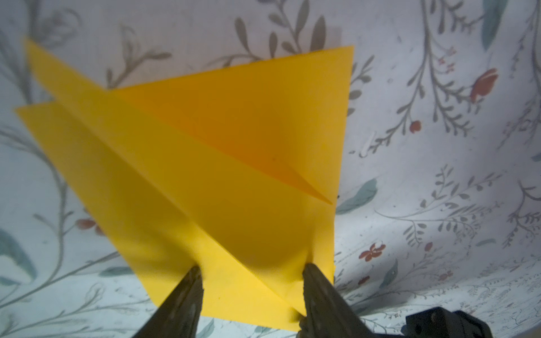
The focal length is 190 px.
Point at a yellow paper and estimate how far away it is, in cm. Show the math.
Position in the image: (198, 162)
Opposite edges: (56, 165), (337, 190)
Apparent size = sqrt((337 - 56)^2 + (190 - 165)^2) = 282 px
Actual size ≈ 10.3 cm
Depth = focal length * actual size / apparent size = 190 * 10.3 / 282 = 6.9 cm
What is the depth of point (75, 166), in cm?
6.0
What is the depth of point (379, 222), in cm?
10.7
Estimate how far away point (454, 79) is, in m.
0.074
